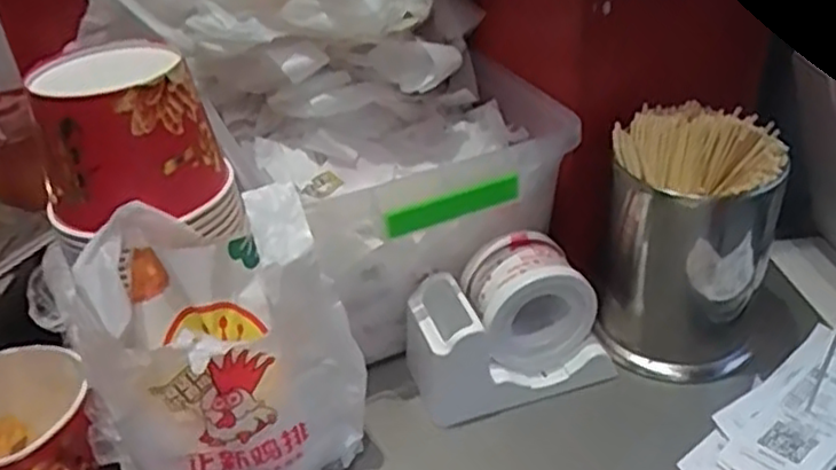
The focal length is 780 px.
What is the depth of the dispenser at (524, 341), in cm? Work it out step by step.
Edges: (406, 355), (597, 300)
True size ≈ 15.5 cm
Size in pixels = √((597 − 406)² + (355 − 300)²) = 199 px
Distance from the camera = focal length × true size / size in pixels = 780 × 15.5 / 199 = 60.8 cm
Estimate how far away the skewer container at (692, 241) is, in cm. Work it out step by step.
Edges: (705, 105), (681, 383)
True size ≈ 22.5 cm
Size in pixels = √((705 − 681)² + (383 − 105)²) = 279 px
Distance from the camera = focal length × true size / size in pixels = 780 × 22.5 / 279 = 62.9 cm
